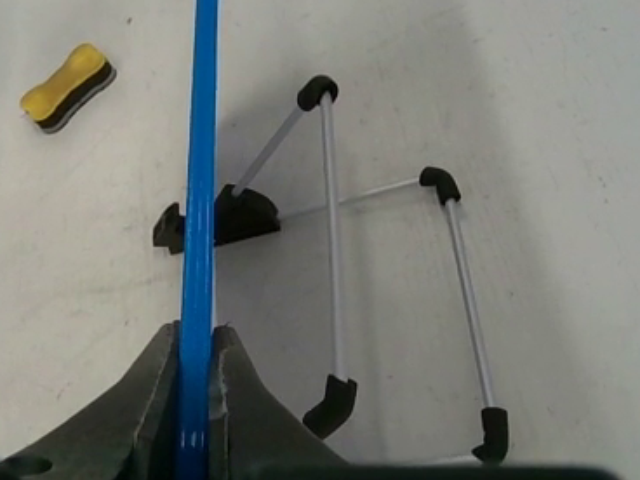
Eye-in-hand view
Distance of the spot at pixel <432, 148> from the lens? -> Somewhere near 15.6 inches.
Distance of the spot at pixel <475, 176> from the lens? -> Somewhere near 15.0 inches.
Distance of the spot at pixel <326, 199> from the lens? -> Somewhere near 15.7 inches.
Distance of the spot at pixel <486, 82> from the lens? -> Somewhere near 16.1 inches.
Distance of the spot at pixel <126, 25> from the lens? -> Somewhere near 21.0 inches.
